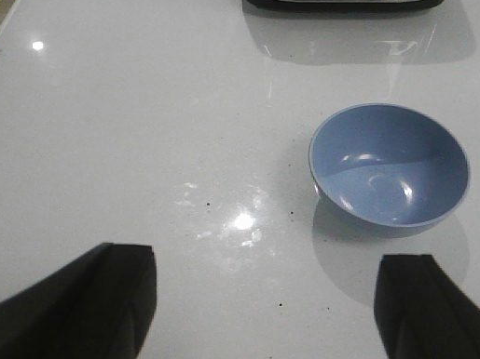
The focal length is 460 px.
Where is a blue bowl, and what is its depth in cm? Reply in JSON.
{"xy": [389, 164], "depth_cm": 45.0}
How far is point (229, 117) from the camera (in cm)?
49.4
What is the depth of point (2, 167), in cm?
45.2
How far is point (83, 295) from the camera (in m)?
0.091
